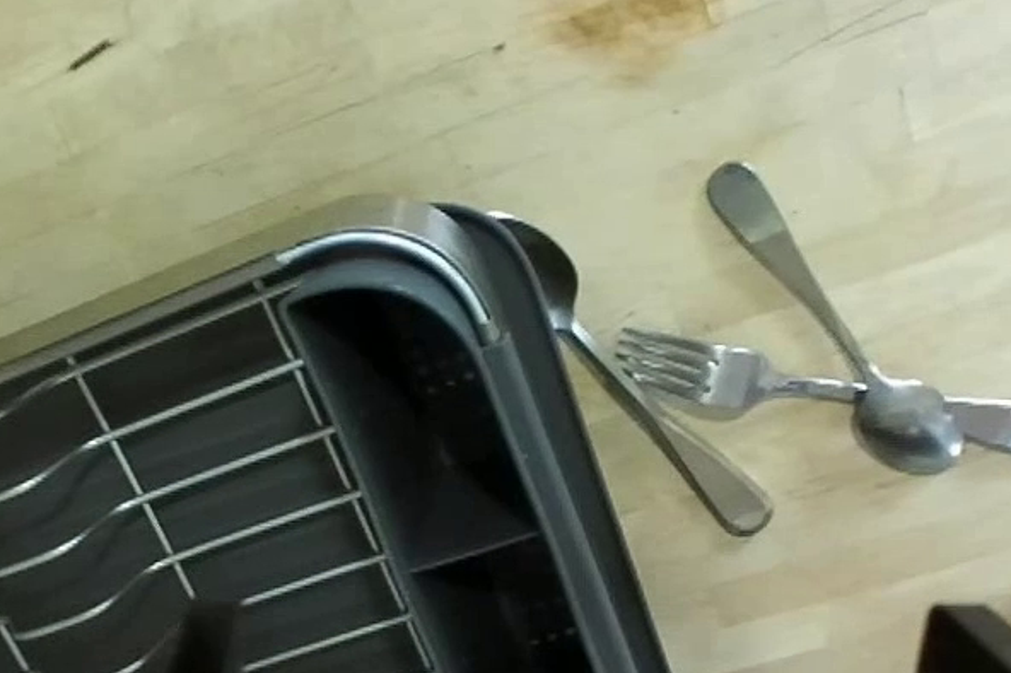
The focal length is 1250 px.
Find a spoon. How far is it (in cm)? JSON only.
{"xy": [909, 434], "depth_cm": 53.2}
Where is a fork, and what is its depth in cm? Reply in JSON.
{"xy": [718, 380], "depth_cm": 52.3}
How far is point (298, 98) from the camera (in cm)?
50.9
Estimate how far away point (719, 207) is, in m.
0.505
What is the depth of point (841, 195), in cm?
50.0
